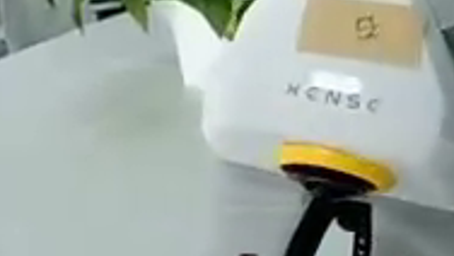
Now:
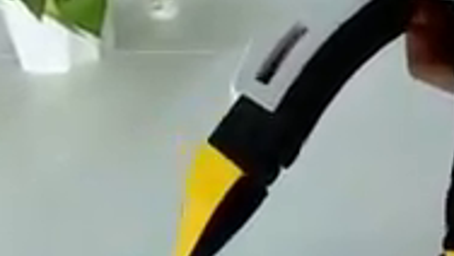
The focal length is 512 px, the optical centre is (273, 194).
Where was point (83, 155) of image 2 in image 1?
hidden
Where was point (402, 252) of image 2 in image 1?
out of view
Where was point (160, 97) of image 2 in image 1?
hidden
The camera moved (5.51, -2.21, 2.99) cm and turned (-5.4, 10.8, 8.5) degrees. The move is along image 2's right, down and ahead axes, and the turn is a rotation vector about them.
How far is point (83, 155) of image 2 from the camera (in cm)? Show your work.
Match in image 1: hidden, so can't triangulate
Depth ≈ 42.4 cm
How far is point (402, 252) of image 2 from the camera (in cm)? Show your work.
Match in image 1: out of view, so can't triangulate
Depth ≈ 31.2 cm
